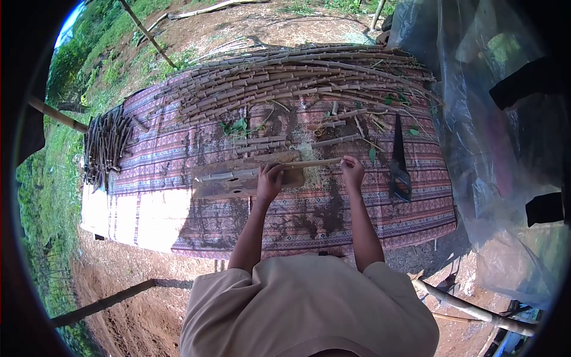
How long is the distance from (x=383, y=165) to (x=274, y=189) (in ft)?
1.39

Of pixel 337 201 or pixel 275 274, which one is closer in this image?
pixel 275 274

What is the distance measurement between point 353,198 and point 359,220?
6.9 cm

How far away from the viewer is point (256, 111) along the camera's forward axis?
67.2 centimetres

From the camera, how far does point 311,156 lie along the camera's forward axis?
64.7 cm

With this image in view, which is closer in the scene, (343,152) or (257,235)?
(257,235)

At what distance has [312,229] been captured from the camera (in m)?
0.62

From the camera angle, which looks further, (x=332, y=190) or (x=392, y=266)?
(x=392, y=266)

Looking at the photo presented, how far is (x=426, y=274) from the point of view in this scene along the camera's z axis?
47.20 inches

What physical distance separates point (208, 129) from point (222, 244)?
45.4cm

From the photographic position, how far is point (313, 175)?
64.1 cm

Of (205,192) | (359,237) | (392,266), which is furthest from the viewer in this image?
(392,266)

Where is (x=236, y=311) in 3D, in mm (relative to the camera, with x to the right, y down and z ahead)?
(-86, 186, 206)

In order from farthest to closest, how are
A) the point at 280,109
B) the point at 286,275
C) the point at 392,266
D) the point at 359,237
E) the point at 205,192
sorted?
the point at 392,266, the point at 280,109, the point at 205,192, the point at 359,237, the point at 286,275

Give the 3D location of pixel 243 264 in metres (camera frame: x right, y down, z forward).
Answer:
(-0.124, 0.190, 0.386)

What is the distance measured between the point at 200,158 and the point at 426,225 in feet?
3.18

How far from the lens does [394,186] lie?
0.63 meters

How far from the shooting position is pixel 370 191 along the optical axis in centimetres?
63.8

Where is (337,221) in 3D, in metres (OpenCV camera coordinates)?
(0.145, 0.137, 0.622)

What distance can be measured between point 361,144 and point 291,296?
576mm

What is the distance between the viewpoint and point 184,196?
24.85 inches

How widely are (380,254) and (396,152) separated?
431 millimetres

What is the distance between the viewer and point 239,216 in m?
0.63
